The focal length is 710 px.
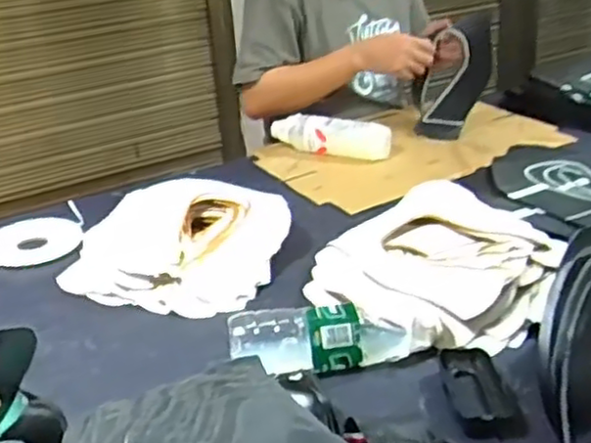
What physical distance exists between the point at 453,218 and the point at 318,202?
0.285 metres

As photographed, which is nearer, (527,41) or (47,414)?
(47,414)

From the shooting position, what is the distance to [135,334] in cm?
79.9

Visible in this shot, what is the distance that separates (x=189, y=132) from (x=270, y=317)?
1656 mm

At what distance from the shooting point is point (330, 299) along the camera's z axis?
866 millimetres

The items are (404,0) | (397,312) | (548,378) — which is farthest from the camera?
(404,0)

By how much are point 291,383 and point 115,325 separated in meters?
0.283

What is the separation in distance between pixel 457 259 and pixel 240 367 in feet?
1.099

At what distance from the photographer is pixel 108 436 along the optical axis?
58.5cm

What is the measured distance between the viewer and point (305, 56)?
1419 mm

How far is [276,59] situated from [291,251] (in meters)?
0.602

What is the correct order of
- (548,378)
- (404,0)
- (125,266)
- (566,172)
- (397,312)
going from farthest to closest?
(404,0), (566,172), (125,266), (397,312), (548,378)

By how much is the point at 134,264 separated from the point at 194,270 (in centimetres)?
8.2

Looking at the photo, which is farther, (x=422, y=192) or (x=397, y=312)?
(x=422, y=192)

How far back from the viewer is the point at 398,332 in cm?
76.8

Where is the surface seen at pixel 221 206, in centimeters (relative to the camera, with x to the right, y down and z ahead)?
(-10.4, -2.1, 99.4)

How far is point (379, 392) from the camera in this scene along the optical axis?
0.707 metres

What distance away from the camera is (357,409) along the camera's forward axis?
682mm

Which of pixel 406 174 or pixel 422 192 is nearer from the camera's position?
pixel 422 192

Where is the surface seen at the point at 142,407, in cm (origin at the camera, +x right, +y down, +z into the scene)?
(-13.1, 15.9, 60.5)

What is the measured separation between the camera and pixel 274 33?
54.90 inches

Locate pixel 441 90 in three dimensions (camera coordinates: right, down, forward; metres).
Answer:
(0.284, -0.255, 1.376)

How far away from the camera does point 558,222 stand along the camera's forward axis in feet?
3.236
